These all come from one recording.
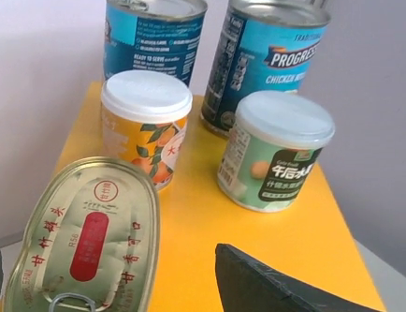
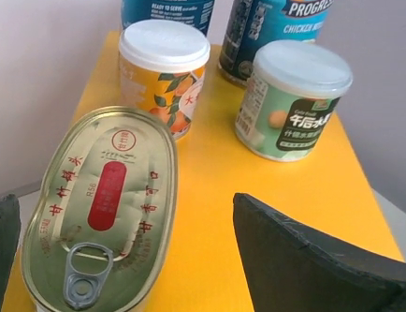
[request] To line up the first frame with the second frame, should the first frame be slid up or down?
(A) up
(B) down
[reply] (A) up
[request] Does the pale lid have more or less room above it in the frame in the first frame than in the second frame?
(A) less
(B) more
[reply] (B) more
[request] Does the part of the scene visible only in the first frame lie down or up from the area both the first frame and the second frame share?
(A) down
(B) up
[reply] (B) up
